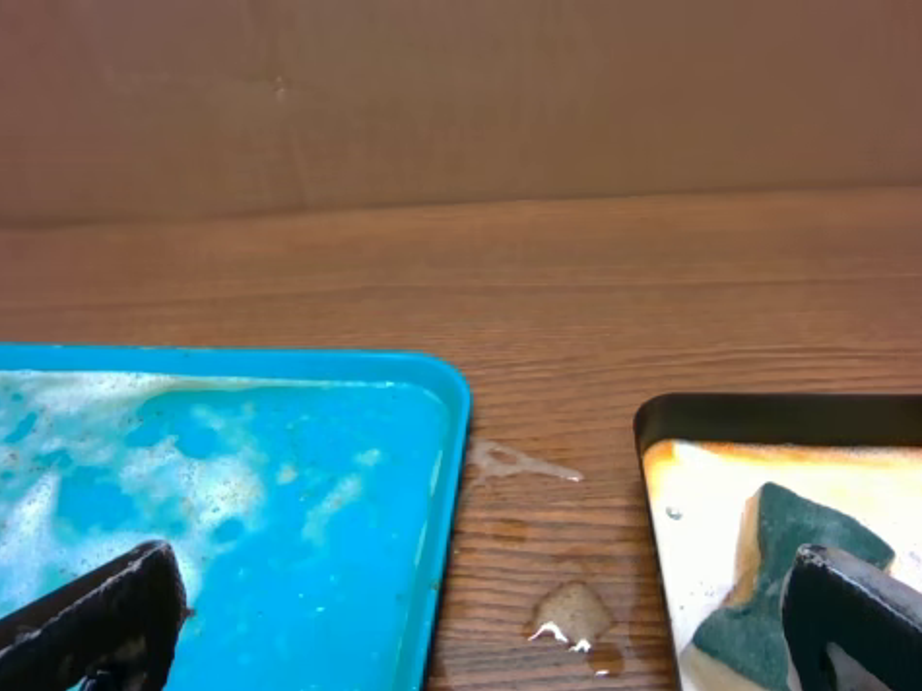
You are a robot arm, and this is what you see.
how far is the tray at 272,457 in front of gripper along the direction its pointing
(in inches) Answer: 8.5
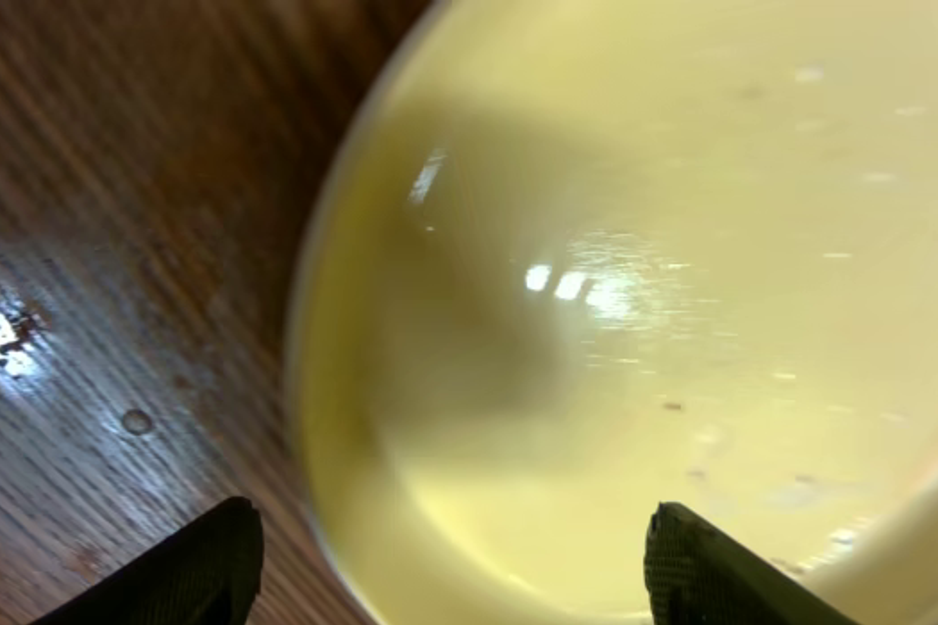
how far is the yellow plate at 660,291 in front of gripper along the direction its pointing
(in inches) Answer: 1.6
